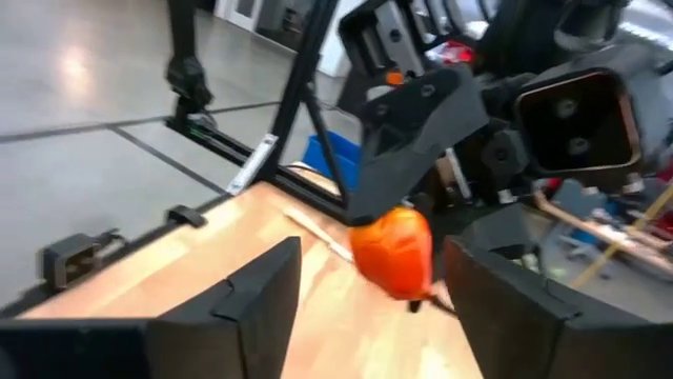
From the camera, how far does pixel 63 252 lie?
0.355 m

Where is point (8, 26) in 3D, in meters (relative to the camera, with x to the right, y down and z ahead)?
(-3.030, -1.507, 3.111)

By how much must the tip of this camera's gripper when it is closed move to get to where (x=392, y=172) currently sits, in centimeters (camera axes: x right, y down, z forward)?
(1.0, -2.6, 2.1)

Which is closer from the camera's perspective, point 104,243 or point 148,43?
point 104,243

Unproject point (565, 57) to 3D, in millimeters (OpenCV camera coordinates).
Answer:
(131, -77, 193)

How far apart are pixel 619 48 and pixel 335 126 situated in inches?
158.99

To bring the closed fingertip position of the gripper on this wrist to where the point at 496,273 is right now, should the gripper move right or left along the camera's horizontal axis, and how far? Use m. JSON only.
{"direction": "right", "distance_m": 0.025}

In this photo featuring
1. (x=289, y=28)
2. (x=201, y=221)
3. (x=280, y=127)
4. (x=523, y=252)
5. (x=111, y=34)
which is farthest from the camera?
(x=289, y=28)

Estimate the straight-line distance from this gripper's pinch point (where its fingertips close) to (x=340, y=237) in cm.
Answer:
58.0

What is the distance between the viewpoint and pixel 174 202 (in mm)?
1951

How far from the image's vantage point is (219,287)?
0.070 metres

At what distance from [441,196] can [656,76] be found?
0.346 ft

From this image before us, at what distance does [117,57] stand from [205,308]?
4385 millimetres

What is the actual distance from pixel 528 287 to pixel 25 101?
9.999ft

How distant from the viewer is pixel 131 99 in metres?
2.844

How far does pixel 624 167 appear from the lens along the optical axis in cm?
14.7

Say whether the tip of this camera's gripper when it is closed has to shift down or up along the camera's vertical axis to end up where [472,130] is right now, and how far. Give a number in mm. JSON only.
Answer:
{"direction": "up", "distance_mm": 45}

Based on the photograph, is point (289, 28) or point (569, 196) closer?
point (569, 196)

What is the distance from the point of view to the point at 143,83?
322.2 cm

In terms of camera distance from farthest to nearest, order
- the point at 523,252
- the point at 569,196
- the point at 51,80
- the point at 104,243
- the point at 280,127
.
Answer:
the point at 51,80 → the point at 569,196 → the point at 280,127 → the point at 104,243 → the point at 523,252

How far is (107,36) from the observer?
3.964m

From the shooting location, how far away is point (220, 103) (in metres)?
3.296

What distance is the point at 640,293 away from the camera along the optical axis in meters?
3.472

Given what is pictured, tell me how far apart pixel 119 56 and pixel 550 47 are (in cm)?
439.0

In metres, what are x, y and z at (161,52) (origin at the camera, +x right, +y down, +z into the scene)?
(-2.231, -1.749, 4.254)

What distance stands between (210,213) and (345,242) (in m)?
0.260
